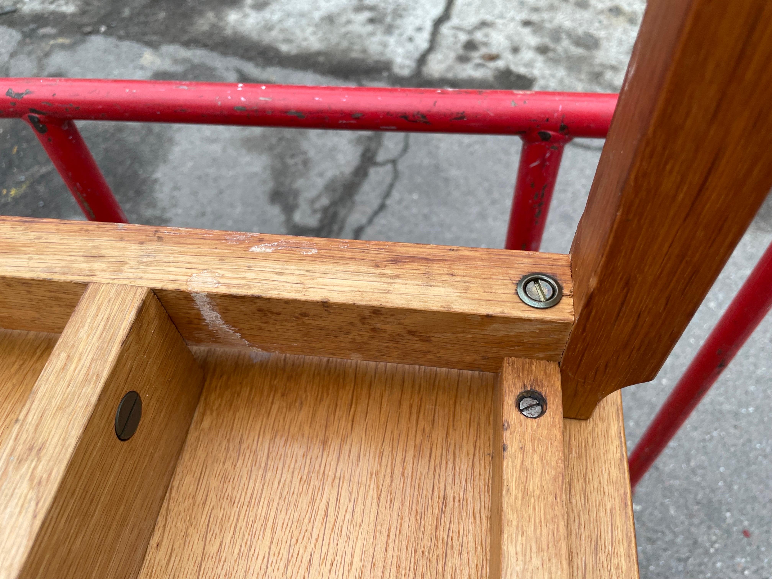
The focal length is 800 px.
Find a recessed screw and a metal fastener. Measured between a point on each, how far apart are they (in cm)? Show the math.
Recessed screw: pixel (128, 415), depth ≈ 26.6 cm
Metal fastener: pixel (540, 290), depth ≈ 26.9 cm
Difference across the image ≈ 14.4 cm
Depth difference = 26.9 - 26.6 = 0.3 cm
Total distance = sqrt(difference across the image^2 + depth difference^2) = sqrt(14.4^2 + 0.3^2) = 14.4 cm
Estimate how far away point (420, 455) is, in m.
0.292
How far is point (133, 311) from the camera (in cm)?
26.7
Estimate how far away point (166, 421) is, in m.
0.288
